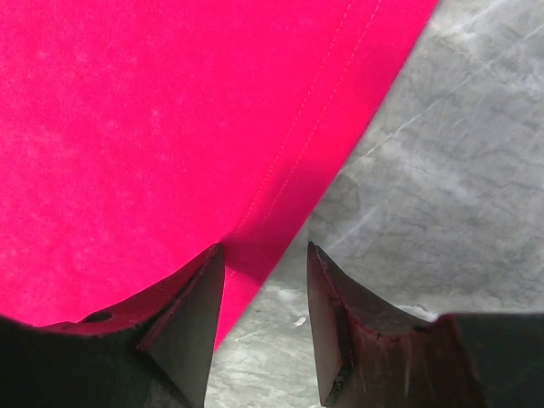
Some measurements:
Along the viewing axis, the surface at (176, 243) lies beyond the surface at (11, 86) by 0.03 metres.
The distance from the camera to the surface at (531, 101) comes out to 0.11 metres.
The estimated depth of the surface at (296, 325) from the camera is 0.18 metres.
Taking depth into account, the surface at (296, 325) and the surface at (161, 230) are 0.08 metres apart.
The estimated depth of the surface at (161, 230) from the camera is 0.15 metres.
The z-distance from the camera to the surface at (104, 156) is 0.13 metres.
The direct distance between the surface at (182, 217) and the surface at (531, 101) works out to 0.13 metres.
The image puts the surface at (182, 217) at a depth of 0.15 metres.
